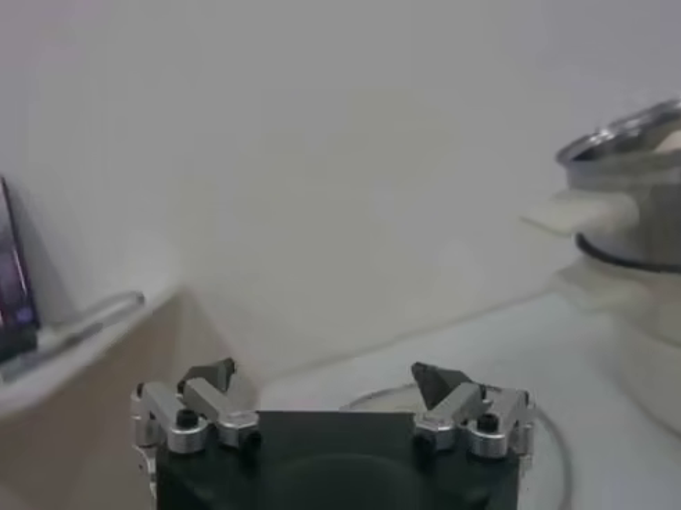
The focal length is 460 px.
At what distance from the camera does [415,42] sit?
61.8 centimetres

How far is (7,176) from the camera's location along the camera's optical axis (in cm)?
70.4

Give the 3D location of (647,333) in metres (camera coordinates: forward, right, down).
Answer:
(0.337, 0.217, 0.056)

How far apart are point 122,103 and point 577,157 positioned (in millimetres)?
612

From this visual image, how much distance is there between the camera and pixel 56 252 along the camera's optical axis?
2.350ft

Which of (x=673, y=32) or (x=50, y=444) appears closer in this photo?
(x=673, y=32)

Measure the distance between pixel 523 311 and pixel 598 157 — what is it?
10.52 inches

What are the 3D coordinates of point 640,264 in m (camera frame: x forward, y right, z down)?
(0.310, 0.195, 0.006)

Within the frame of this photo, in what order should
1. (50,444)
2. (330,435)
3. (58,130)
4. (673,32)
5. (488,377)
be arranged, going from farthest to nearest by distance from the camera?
1. (50,444)
2. (58,130)
3. (673,32)
4. (488,377)
5. (330,435)

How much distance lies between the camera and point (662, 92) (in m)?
0.604

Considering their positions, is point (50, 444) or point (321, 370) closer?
point (321, 370)

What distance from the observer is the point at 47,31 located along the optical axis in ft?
2.161

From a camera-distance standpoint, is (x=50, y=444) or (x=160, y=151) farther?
(x=50, y=444)

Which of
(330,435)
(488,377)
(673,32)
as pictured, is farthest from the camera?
(673,32)

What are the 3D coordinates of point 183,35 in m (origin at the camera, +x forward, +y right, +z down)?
(0.643, -0.227, -0.317)

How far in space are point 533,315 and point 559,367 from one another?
0.131 m

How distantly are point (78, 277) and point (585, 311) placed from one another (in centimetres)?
71.8

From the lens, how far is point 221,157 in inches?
26.29

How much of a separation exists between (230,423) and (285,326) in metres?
0.560

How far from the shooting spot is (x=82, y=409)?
0.754 metres

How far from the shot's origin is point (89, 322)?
21.70 inches

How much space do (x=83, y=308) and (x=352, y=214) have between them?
473mm

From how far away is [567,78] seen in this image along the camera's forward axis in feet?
2.005
